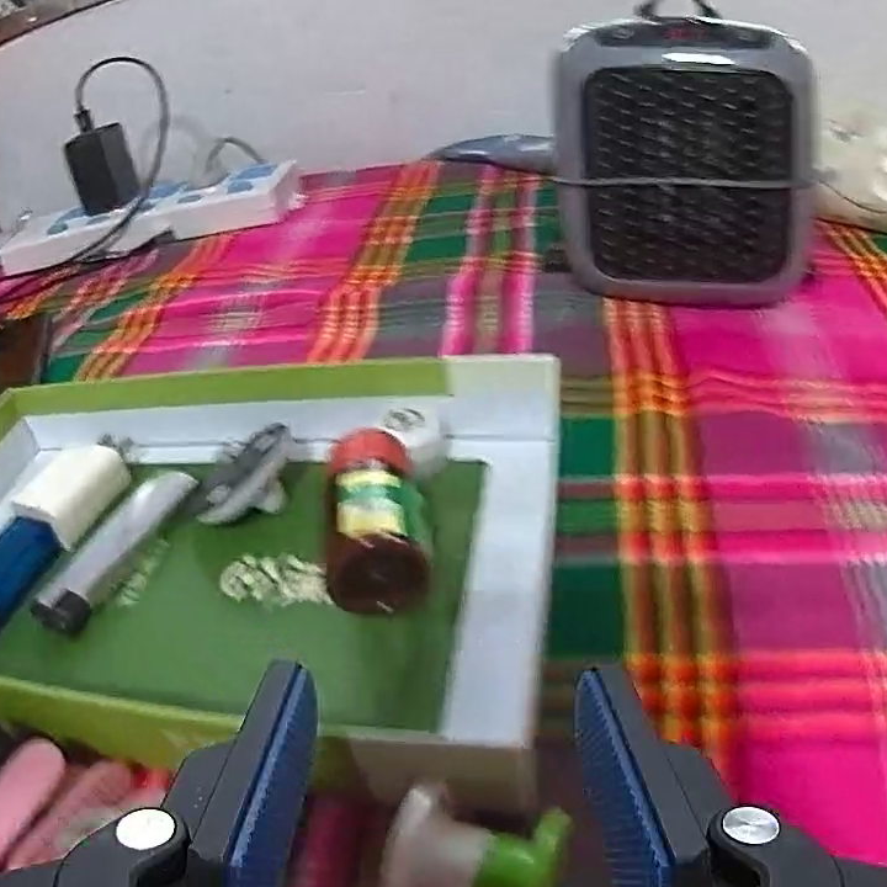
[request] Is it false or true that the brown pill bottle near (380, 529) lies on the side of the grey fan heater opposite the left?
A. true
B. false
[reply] B.
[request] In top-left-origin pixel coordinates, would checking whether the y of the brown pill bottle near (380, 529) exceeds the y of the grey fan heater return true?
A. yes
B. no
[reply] A.
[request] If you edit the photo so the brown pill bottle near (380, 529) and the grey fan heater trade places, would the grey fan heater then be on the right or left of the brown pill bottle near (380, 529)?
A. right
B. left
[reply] B.
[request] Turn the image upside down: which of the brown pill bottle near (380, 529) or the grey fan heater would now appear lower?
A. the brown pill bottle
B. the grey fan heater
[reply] B.
